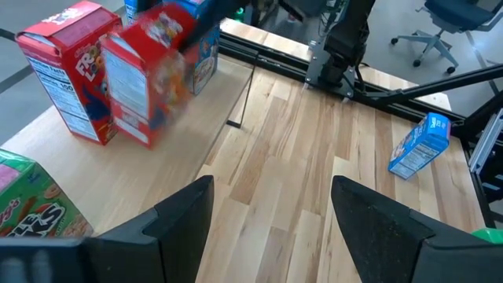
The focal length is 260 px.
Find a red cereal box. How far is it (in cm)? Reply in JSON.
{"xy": [147, 67], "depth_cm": 17.6}
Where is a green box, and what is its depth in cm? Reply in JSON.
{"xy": [39, 212], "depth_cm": 15.6}
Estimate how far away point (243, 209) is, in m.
0.426
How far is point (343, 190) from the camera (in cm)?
9.4
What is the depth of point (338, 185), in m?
0.100
